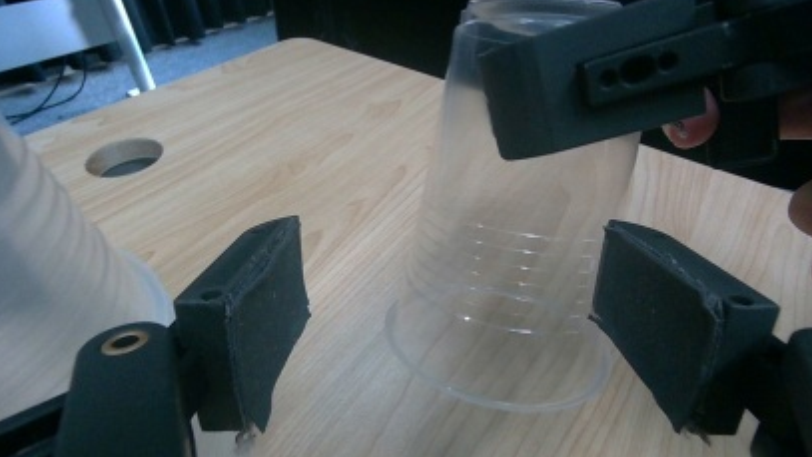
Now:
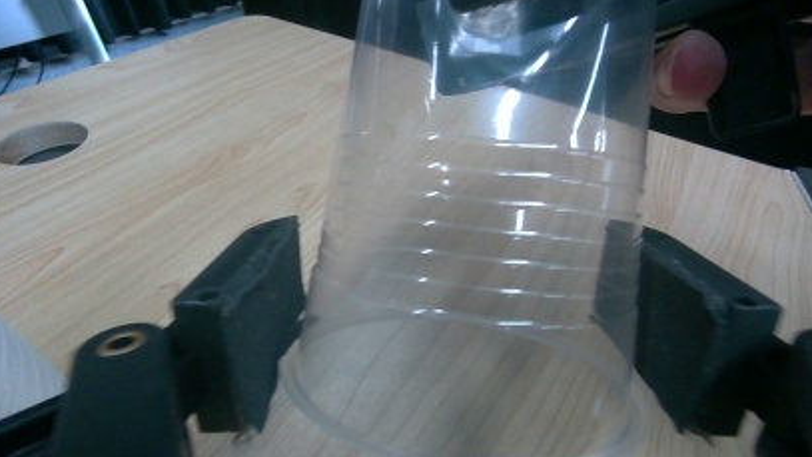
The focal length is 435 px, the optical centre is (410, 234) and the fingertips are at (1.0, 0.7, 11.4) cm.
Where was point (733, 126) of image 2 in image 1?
[729, 160]
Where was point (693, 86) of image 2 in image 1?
[696, 131]
